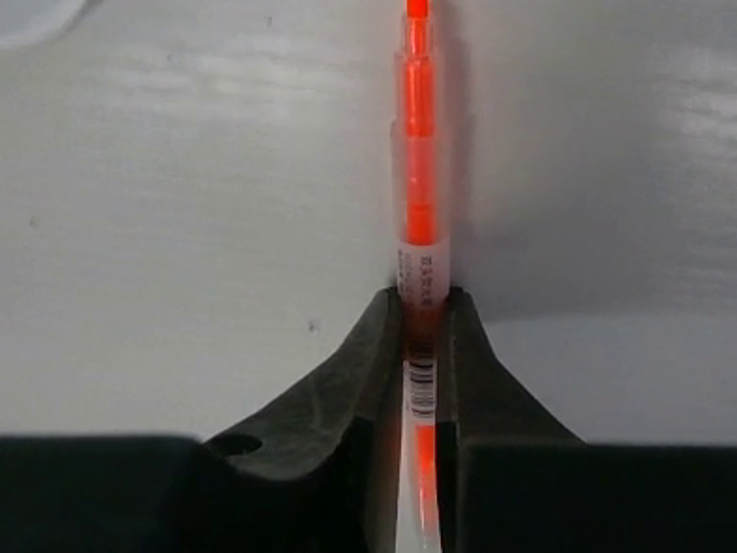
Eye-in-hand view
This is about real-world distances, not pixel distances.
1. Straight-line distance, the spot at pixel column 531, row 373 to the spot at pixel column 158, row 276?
81 mm
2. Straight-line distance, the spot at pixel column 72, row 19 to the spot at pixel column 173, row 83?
45 mm
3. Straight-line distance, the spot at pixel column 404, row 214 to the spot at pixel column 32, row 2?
66 mm
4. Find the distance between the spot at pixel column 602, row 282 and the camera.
139 mm
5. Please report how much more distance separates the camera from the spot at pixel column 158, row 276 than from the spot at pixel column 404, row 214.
26 mm
